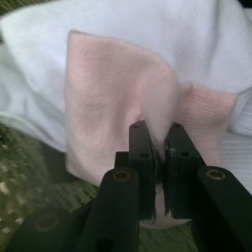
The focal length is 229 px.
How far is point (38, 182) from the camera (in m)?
0.166
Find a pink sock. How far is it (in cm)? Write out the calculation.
Location: (112, 100)
Edges: (66, 104), (223, 133)
Size in the image = √((223 - 66)² + (133 - 104)²) = 160 px
True size ≈ 7.3 cm
Depth = focal length × true size / size in the image = 229 × 7.3 / 160 = 10.4 cm
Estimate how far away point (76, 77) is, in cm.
9.9
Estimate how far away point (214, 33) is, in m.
0.110
